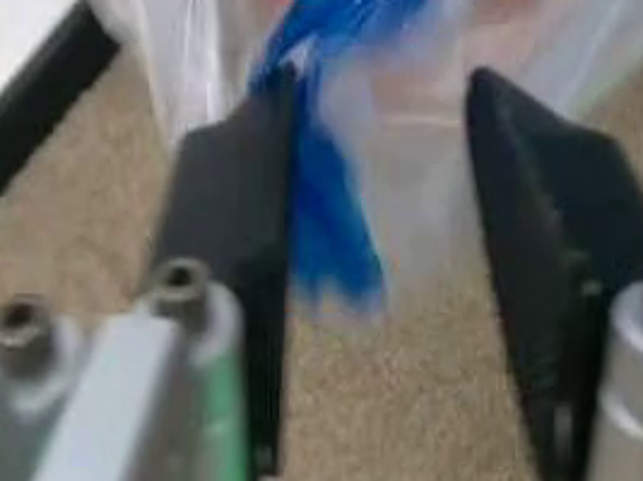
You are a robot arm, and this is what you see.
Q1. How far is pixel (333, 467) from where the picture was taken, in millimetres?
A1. 445 mm

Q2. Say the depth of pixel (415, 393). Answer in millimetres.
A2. 445 mm

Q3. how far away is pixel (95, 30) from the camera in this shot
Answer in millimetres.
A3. 571 mm

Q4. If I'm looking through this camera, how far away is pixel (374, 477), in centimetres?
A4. 43.6 cm

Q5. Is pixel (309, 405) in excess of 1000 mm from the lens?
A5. no

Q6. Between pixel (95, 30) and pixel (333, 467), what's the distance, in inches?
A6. 11.9 in

